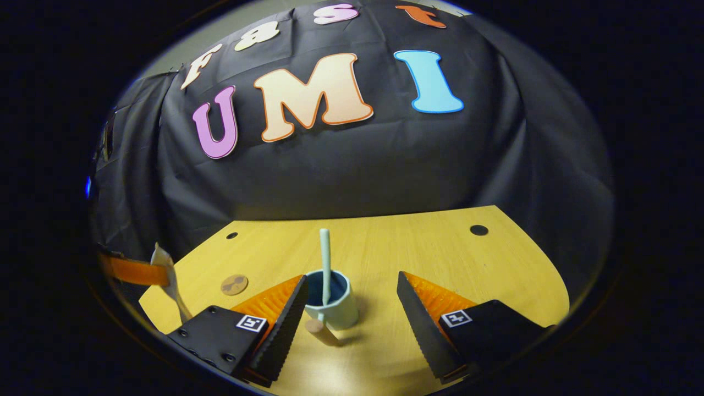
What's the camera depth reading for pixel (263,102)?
0.444 meters
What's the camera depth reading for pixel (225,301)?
0.257 meters
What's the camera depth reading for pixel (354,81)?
0.405 meters
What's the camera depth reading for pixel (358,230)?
0.508 meters
